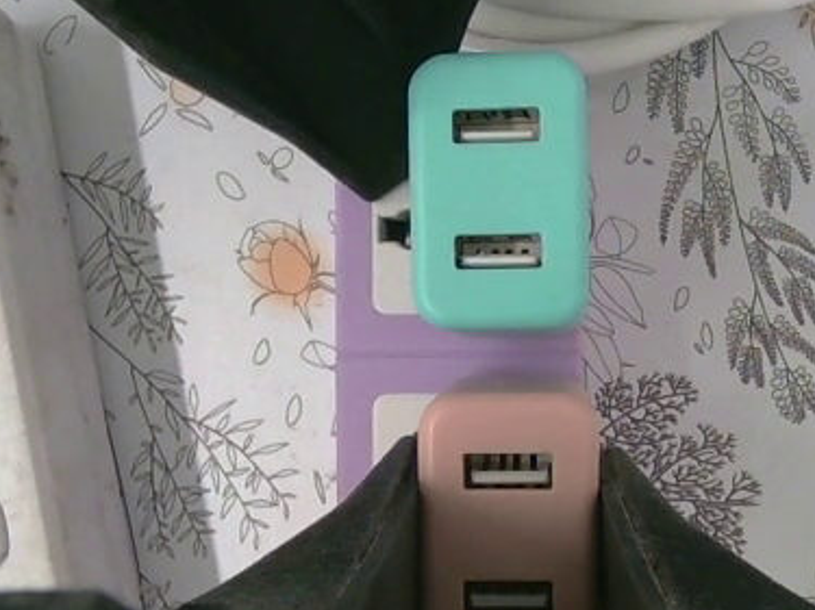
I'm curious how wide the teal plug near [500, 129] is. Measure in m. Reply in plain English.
Best guess: 0.025 metres.
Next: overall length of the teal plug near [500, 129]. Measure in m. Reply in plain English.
0.039 metres end to end.
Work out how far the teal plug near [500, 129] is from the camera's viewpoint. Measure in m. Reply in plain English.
Somewhere near 0.122 metres.
